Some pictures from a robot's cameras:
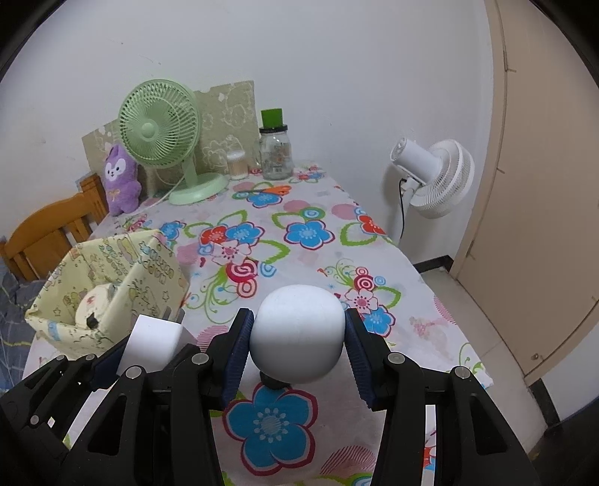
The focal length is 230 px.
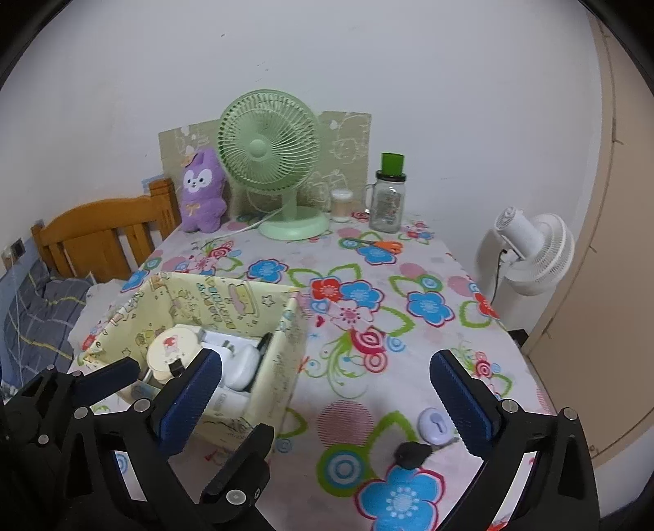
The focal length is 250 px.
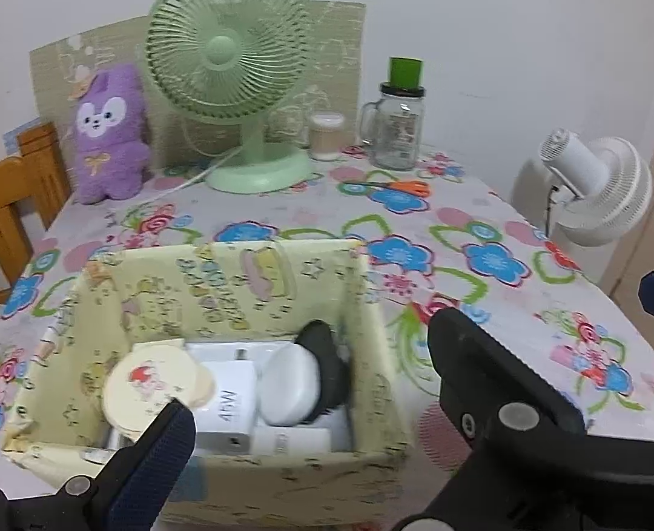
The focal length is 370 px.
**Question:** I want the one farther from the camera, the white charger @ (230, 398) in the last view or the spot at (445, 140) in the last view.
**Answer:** The spot at (445, 140) in the last view.

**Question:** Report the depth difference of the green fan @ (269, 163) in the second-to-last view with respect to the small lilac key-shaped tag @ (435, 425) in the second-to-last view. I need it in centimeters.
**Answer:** ~20cm.

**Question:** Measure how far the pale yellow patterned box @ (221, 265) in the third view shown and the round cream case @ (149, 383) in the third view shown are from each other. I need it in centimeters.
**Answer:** ~9cm.

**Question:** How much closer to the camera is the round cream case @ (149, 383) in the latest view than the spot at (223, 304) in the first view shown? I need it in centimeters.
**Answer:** 6cm.

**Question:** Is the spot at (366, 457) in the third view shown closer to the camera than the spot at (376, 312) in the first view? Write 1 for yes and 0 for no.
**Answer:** 1

